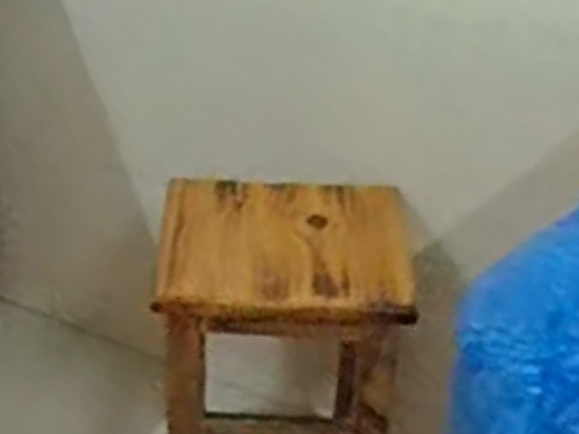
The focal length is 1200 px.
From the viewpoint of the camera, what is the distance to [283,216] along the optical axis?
58.05 inches

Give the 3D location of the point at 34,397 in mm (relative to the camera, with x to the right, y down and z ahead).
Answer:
(-389, 279, 1807)

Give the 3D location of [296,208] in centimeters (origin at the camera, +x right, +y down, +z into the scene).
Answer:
(0.7, -1.0, 149.3)

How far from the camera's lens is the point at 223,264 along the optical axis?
135.8 cm

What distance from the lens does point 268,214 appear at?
1469mm

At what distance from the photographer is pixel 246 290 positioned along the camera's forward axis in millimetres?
1348

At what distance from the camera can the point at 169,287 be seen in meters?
1.310

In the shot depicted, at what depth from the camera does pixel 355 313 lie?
133.8 centimetres

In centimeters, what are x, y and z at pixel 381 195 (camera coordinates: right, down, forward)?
(10.8, -2.5, 151.4)

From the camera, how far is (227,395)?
1629 mm

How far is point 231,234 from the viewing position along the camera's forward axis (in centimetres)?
140.6

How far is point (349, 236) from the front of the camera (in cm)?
144.3
